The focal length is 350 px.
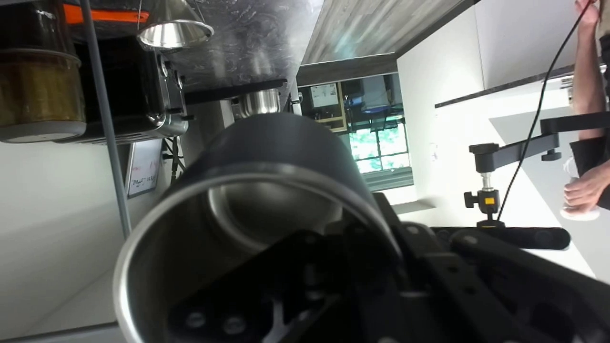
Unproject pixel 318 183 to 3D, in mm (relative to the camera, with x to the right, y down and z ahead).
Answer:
(4, 3, 108)

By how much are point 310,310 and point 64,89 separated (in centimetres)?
48.5

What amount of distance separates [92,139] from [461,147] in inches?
145.51

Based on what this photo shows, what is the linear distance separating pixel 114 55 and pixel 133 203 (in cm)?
59.9

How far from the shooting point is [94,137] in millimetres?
726

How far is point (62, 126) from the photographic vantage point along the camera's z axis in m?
0.449

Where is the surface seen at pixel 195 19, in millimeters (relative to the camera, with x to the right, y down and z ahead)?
(-157, -221, 503)

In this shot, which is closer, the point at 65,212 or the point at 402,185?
the point at 65,212

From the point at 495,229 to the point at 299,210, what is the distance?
0.380 m

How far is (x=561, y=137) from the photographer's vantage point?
2.018 feet

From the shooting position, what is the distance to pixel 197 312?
8.5cm

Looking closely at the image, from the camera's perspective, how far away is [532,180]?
285.2 cm

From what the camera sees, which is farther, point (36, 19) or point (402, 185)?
point (402, 185)

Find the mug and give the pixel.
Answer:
[283, 142]

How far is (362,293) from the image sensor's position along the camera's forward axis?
0.283ft

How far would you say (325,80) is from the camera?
209.77 inches

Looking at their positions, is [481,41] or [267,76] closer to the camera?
[267,76]

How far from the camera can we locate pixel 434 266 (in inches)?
3.87
